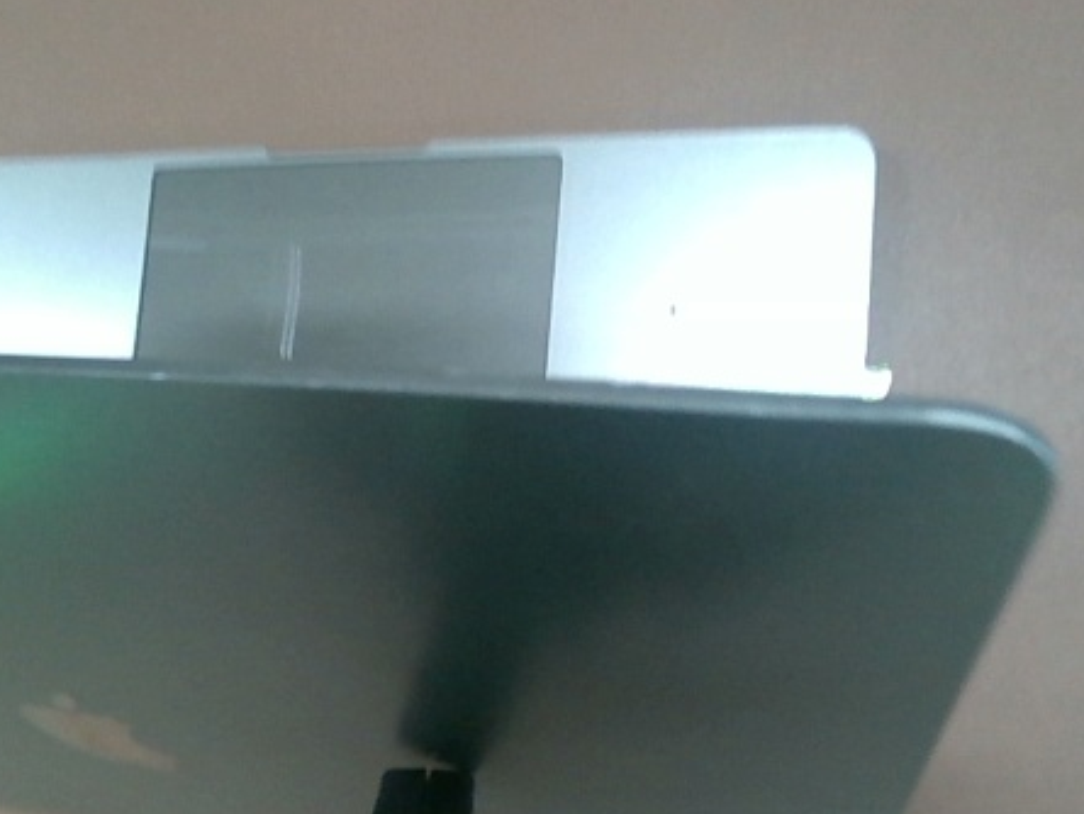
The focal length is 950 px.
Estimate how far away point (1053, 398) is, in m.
0.24
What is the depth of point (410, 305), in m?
0.27
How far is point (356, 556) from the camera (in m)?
0.12
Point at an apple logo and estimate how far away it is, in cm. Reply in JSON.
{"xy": [103, 737], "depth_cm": 19.8}
